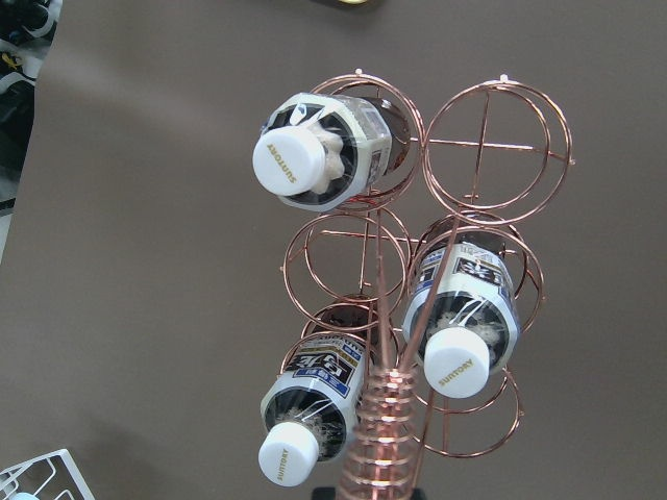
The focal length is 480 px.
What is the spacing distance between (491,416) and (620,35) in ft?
1.422

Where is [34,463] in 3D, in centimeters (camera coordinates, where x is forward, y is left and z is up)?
(69.5, 43.1, -30.3)

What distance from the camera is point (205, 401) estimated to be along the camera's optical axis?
68.4 centimetres

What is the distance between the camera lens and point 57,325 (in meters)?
0.709

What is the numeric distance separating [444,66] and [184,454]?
2.071 feet

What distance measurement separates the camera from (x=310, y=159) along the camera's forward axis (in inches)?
9.22

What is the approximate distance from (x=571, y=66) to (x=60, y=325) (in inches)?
29.39

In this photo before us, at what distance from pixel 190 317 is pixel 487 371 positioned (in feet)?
1.649

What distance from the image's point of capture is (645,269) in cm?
52.7

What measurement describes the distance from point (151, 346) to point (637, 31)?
701 mm

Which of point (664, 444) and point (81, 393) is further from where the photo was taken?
point (81, 393)

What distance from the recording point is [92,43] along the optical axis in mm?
612

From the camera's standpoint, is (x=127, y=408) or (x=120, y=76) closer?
(x=120, y=76)

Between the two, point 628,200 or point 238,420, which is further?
point 238,420

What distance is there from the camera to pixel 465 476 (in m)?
0.595

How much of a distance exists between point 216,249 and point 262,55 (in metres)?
0.247

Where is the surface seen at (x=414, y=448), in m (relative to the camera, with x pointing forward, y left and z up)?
(0.253, -0.042, -0.102)

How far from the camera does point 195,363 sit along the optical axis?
67.4 cm

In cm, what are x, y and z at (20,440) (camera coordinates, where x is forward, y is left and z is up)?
(76.4, 49.8, -29.7)

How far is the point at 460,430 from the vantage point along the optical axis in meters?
0.564

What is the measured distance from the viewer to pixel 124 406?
2.340 feet

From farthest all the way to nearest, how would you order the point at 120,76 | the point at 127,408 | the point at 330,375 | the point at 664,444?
the point at 127,408
the point at 120,76
the point at 664,444
the point at 330,375

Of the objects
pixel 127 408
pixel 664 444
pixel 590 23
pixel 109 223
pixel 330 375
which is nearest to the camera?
pixel 330 375
